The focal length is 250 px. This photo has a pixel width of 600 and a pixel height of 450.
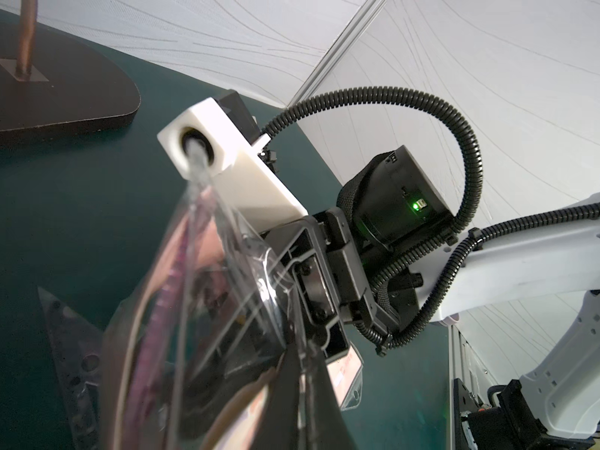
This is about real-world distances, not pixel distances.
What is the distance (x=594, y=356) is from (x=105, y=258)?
50.3cm

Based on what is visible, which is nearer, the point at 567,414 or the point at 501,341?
the point at 567,414

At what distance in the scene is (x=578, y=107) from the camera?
1.510ft

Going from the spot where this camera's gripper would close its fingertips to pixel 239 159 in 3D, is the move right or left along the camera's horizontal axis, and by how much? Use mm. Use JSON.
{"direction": "left", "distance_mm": 28}

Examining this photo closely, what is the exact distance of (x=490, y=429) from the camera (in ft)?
1.270

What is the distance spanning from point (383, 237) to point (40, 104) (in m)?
0.303

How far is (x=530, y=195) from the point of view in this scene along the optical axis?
0.520m

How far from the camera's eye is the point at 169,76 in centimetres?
41.1

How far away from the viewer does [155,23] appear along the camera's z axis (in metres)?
0.374

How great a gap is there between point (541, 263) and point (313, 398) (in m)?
0.214

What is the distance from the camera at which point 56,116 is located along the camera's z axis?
0.220 m

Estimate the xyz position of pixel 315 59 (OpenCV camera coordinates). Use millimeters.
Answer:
(43, -411, 659)

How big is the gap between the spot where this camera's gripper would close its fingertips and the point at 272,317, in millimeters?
19

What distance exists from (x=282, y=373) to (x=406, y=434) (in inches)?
14.48

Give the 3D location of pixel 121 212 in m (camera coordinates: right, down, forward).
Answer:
(-0.165, -0.011, 0.234)

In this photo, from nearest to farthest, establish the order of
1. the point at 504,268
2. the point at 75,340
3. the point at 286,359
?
1. the point at 286,359
2. the point at 75,340
3. the point at 504,268

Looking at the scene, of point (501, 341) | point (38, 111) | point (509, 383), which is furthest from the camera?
point (501, 341)

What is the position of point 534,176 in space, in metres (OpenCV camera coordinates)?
(0.485, -0.094, 0.511)

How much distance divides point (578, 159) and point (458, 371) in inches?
18.29

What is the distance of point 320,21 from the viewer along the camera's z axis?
568 millimetres

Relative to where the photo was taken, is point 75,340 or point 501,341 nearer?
point 75,340

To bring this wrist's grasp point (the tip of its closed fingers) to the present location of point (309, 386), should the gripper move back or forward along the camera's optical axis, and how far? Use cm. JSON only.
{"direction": "back", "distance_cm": 2.1}

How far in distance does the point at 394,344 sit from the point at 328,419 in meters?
0.129

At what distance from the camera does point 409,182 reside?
0.152 metres

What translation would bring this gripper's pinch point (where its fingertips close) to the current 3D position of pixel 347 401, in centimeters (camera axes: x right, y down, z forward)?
(5.3, 14.1, 19.8)

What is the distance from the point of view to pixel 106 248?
0.686ft

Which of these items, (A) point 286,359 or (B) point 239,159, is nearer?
(A) point 286,359
